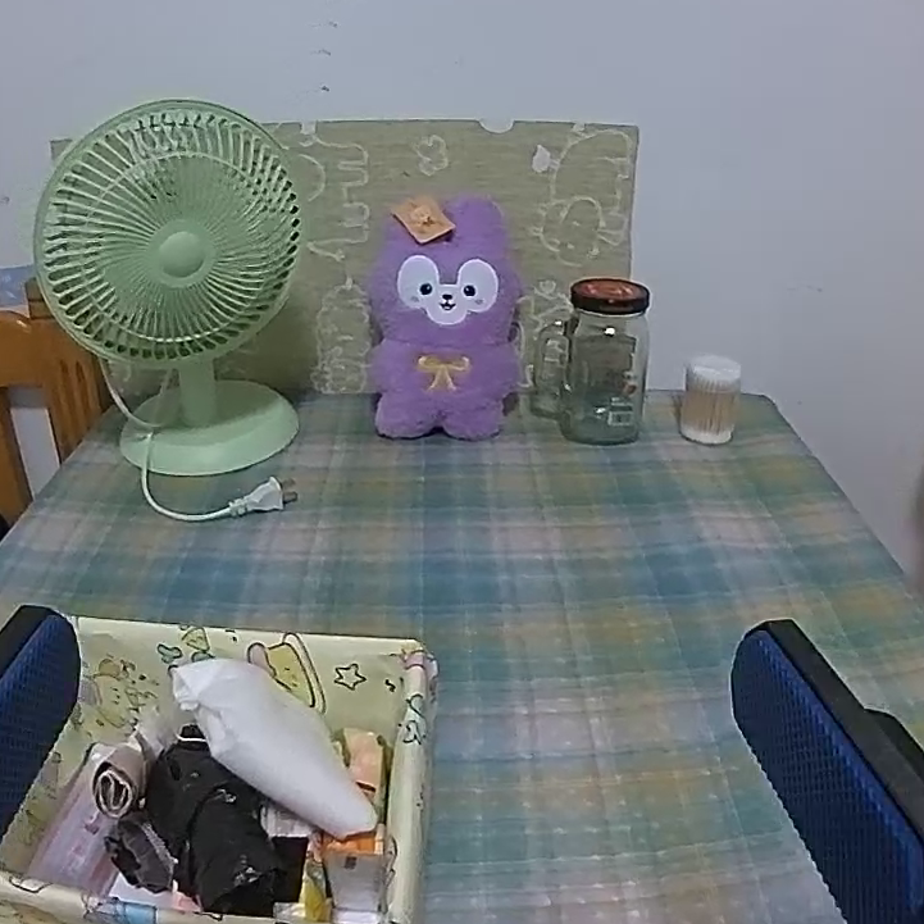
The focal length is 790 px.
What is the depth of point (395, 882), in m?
0.23
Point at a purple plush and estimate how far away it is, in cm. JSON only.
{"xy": [445, 368], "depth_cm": 70.8}
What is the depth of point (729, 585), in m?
0.52
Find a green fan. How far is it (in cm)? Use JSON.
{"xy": [168, 218], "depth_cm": 56.0}
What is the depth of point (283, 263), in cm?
62.4
